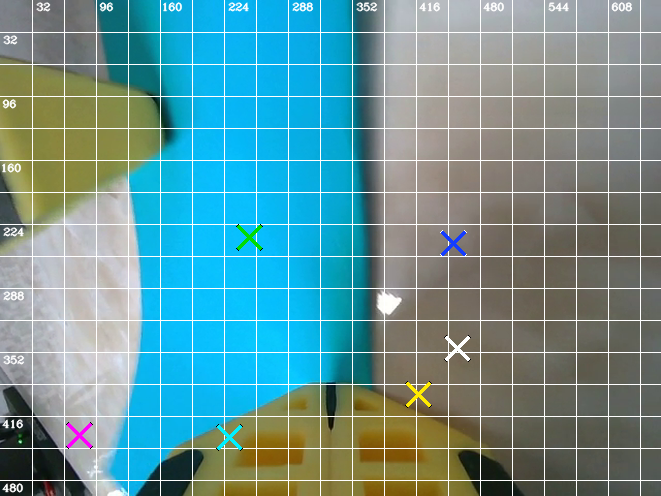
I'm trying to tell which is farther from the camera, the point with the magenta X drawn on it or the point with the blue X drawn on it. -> the point with the magenta X drawn on it
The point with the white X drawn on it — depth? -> 7.2 centimeters
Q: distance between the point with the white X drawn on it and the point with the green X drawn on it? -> 5.6 centimeters
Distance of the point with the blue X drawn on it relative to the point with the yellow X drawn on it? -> 3.3 centimeters
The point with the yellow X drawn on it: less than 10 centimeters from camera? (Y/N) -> Y
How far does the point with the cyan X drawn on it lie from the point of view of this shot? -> 6.8 centimeters
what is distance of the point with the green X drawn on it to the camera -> 10.1 centimeters
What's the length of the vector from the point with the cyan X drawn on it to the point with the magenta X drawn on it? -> 30.7 centimeters
